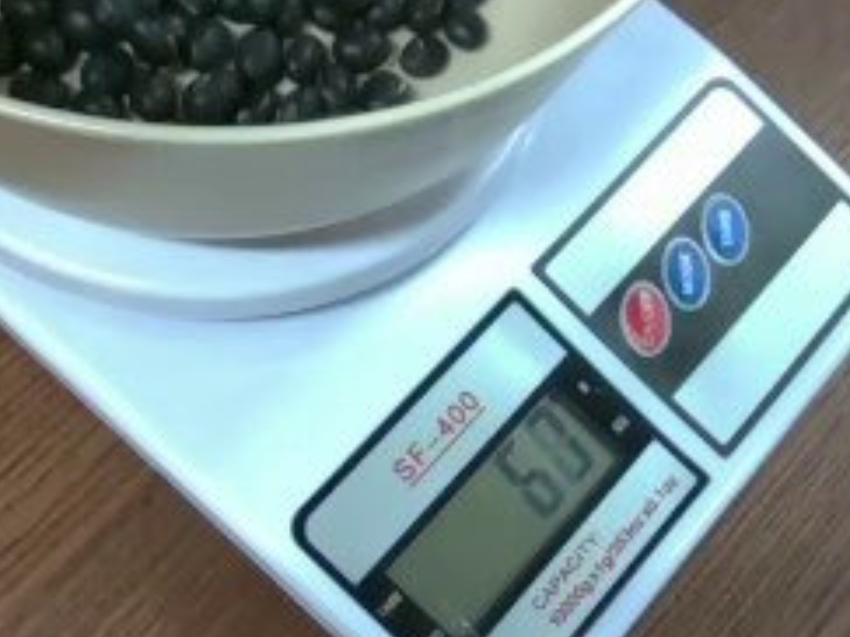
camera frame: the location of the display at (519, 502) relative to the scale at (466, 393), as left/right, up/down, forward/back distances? Right 1.0 cm, down 2.1 cm, back 0.2 cm
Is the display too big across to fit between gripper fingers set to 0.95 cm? Yes
